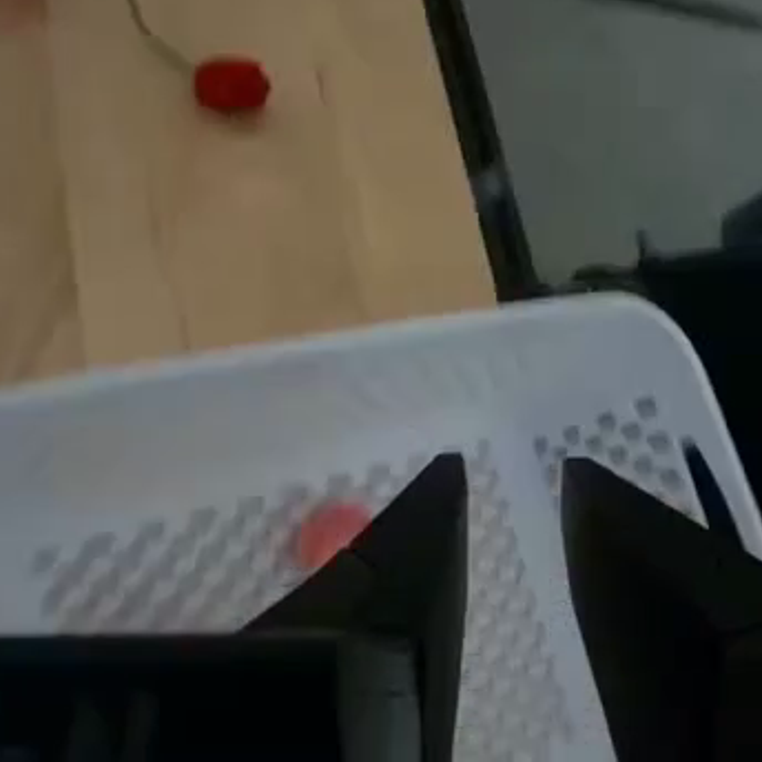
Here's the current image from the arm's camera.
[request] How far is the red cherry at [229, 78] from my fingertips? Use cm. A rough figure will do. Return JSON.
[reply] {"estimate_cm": 21}
